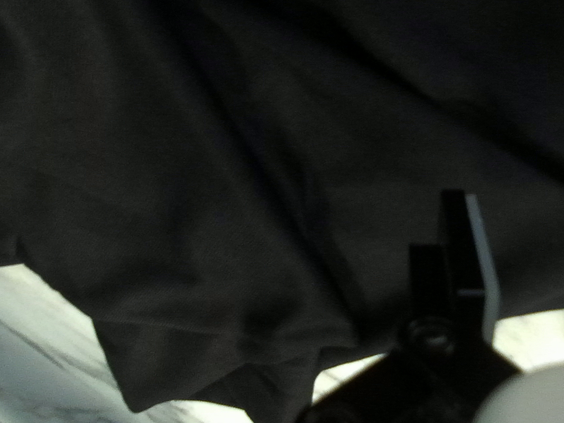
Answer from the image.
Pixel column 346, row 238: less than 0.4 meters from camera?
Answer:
yep
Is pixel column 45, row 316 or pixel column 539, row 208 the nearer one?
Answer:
pixel column 539, row 208
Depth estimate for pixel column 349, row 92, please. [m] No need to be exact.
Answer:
approximately 0.16 meters
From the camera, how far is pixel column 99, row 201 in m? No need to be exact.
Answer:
approximately 0.22 meters
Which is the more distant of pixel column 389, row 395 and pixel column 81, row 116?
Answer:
pixel column 81, row 116
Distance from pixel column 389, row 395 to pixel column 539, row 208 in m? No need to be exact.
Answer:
approximately 0.09 meters
